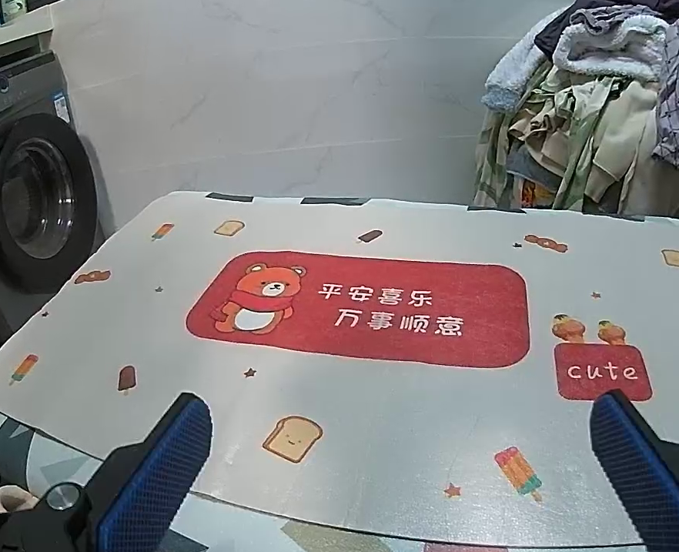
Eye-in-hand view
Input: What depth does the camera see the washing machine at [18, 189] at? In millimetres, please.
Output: 1118
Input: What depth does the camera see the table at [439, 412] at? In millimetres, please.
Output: 388
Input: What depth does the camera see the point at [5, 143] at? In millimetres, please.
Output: 927
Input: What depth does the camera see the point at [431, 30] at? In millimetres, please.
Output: 1156
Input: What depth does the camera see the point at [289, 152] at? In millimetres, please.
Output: 1368
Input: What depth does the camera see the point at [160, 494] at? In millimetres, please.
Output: 88
